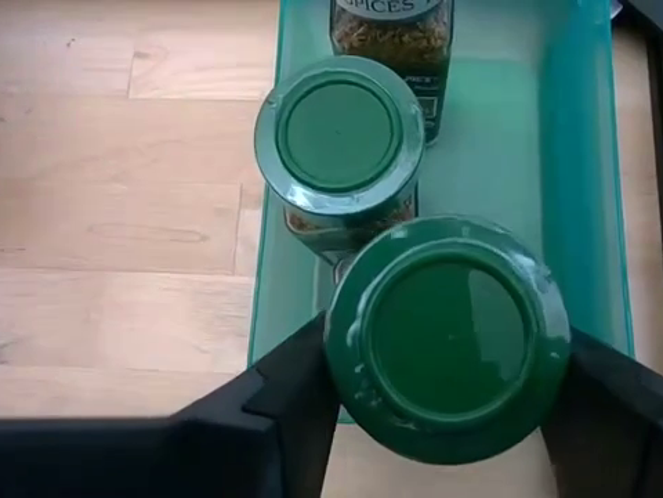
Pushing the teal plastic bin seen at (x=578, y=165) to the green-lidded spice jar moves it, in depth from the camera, closer
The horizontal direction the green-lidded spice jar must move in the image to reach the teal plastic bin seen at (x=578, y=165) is right.
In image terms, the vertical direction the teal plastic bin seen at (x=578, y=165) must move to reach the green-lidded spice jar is down.
